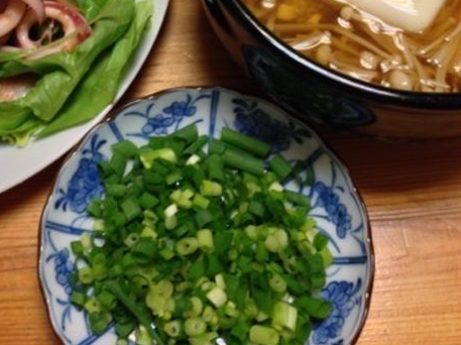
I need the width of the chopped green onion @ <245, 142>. 0.6 centimeters
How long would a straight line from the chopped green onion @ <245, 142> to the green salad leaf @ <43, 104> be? 8.3 centimeters
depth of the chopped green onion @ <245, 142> 47.7 centimeters
